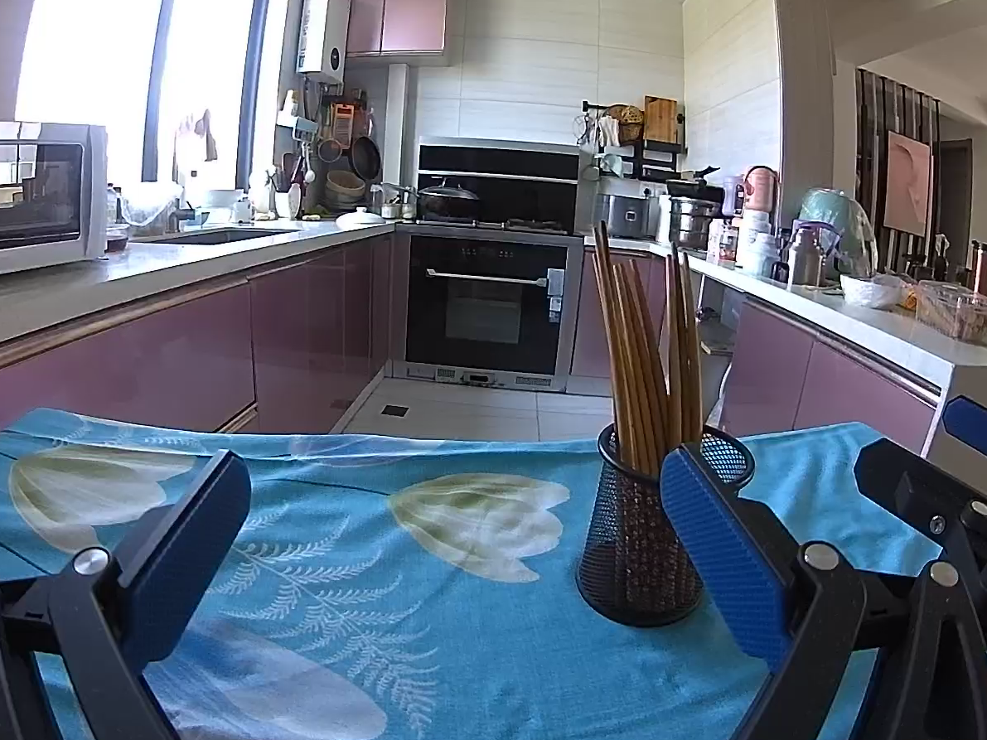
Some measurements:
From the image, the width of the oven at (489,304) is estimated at 89 centimetres.
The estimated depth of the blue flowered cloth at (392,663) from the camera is 21 centimetres.
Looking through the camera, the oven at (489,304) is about 249 centimetres away.
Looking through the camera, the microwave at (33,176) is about 60 centimetres away.
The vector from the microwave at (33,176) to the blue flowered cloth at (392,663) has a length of 86 centimetres.
